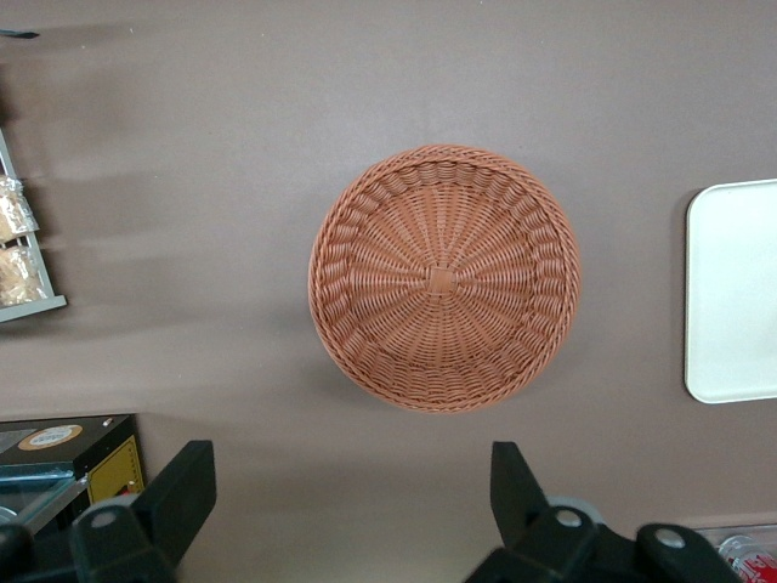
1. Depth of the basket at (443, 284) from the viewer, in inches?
21.7
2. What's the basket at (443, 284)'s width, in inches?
11.3
